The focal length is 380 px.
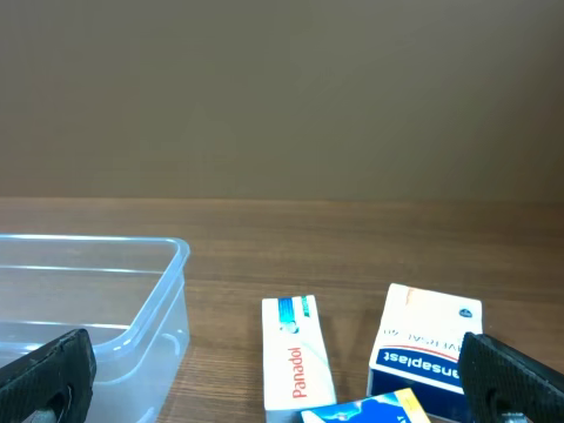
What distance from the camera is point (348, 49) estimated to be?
0.529 meters

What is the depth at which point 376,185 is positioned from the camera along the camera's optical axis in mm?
615

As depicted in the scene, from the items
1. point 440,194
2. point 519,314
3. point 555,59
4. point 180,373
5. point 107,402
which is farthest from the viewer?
point 440,194

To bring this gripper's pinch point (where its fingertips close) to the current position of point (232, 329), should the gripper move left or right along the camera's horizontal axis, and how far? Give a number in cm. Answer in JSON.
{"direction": "left", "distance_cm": 4.9}

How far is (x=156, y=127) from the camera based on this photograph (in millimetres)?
609

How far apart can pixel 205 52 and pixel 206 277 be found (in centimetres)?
32.5

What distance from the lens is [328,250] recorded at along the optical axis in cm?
49.5

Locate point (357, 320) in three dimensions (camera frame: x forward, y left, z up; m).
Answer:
(0.376, -0.075, -0.107)

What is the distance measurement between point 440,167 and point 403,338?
0.363m

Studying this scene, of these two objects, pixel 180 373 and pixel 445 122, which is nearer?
pixel 180 373

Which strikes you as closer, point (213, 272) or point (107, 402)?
point (107, 402)

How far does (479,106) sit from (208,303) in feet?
1.518

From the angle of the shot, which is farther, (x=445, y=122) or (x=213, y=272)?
(x=445, y=122)

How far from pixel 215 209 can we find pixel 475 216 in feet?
1.318

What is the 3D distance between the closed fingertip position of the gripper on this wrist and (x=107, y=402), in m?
0.196

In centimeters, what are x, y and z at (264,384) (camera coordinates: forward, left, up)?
(28.6, 1.3, -13.0)

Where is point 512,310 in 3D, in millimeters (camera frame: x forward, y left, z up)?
(378, -233, -100)

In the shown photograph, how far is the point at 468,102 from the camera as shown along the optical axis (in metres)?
0.543

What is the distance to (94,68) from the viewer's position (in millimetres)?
577

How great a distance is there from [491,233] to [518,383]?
0.507m

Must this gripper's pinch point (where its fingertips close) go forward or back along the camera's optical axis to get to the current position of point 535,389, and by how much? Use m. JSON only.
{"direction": "back", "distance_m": 0.026}

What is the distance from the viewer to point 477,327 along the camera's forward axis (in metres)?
0.312

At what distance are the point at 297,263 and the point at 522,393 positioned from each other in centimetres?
39.9

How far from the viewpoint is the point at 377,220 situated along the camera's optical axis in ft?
1.858

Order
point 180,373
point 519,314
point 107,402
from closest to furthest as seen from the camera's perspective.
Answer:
1. point 107,402
2. point 180,373
3. point 519,314

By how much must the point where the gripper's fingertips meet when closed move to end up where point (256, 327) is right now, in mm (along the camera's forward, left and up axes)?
(277, 25, -78)

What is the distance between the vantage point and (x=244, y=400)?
0.298m
